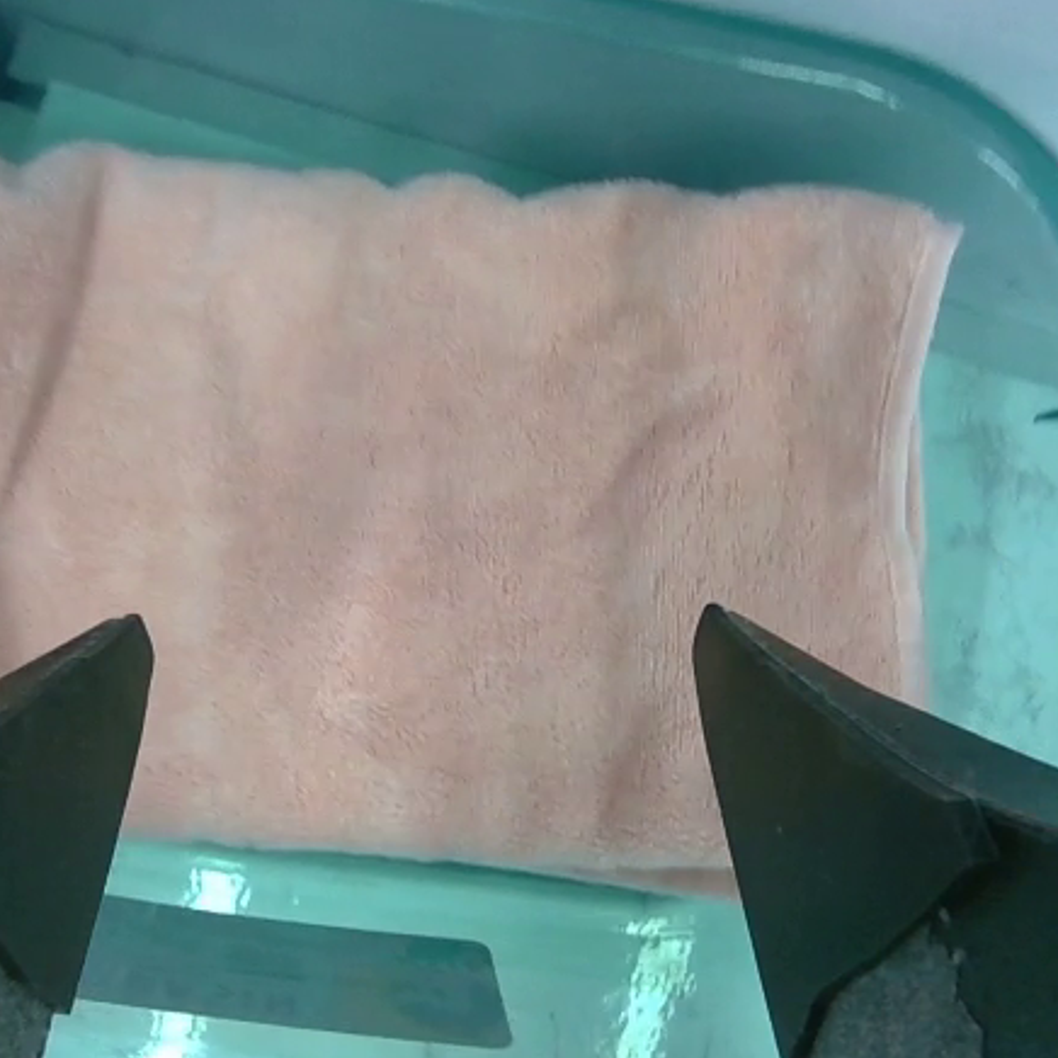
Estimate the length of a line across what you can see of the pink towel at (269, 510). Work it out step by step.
Physical size ≈ 18.1 cm
Edge pixels: (245, 844), (294, 176)
Apparent size = √((294 − 245)² + (844 − 176)²) = 670 px
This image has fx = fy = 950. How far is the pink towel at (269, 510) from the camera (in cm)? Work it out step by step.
Distance from the camera = focal length × physical size ÷ apparent size = 950 × 18.1 ÷ 670 = 25.7 cm
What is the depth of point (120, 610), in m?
0.25
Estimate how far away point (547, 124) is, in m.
0.25
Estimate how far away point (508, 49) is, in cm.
22.8
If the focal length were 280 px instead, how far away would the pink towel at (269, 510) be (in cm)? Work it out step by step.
Distance from the camera = focal length × physical size ÷ apparent size = 280 × 18.1 ÷ 670 = 7.6 cm
